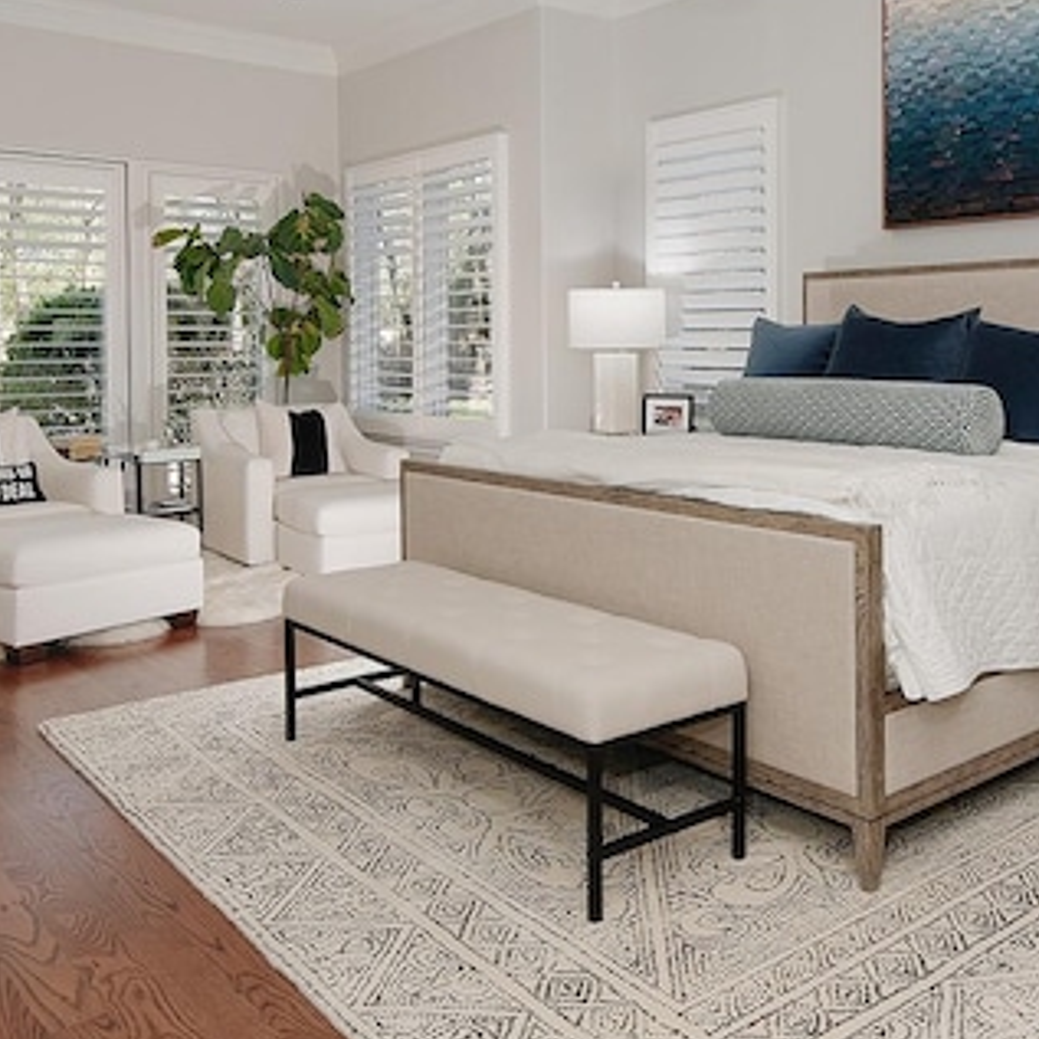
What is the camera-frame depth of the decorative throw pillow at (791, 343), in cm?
457.0
